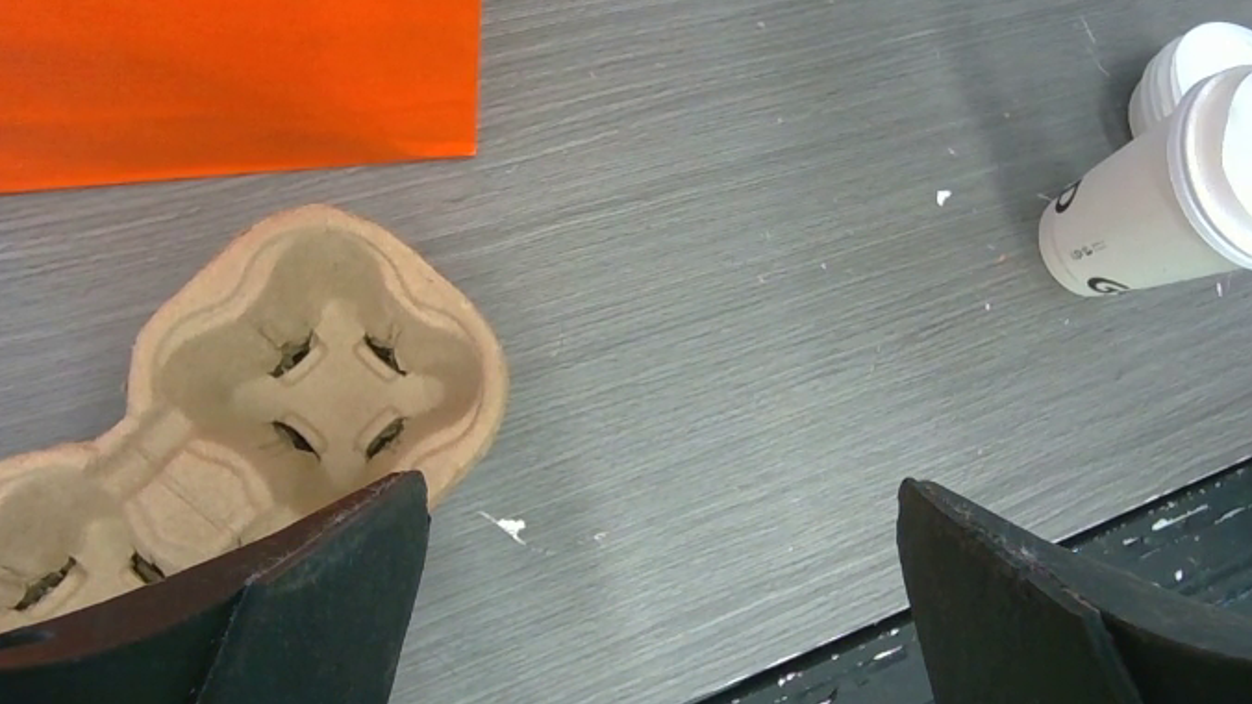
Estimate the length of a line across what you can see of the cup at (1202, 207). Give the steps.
Real span ≈ 7.7 cm
Endpoints: (1188, 95), (1211, 274)
Span in the image = √((1211 - 1188)² + (274 - 95)²) = 180 px
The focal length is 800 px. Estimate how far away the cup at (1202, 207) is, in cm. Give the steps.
Distance = focal length · real span / span in the image = 800 · 7.7 / 180 = 34.2 cm
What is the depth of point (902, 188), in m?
0.42
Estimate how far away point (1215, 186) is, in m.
0.33
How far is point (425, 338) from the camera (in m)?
0.29
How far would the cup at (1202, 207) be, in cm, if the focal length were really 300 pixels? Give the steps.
Distance = focal length · real span / span in the image = 300 · 7.7 / 180 = 12.8 cm
